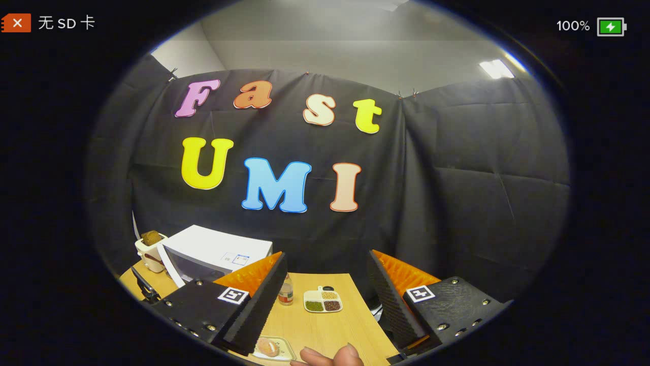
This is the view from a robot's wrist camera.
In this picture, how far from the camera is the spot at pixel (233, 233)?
Around 66.0 centimetres.

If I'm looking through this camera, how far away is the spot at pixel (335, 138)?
Around 78.4 centimetres.

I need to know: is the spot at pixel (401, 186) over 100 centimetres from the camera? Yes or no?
No.

